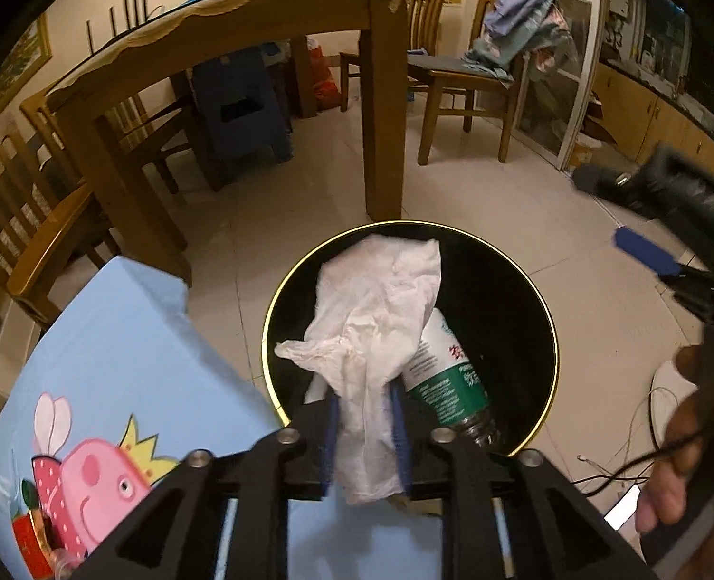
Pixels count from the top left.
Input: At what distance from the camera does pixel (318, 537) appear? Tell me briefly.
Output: Close to 10.7cm.
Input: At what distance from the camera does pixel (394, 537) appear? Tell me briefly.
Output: Close to 10.6cm.
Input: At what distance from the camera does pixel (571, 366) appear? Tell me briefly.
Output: Close to 58.5cm.
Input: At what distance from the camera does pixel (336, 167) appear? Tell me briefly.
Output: Close to 117.7cm.
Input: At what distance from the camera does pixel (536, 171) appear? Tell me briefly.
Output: Close to 113.6cm.
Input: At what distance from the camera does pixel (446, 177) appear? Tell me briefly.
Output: Close to 108.0cm.
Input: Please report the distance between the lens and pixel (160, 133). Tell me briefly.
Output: Close to 72.6cm.
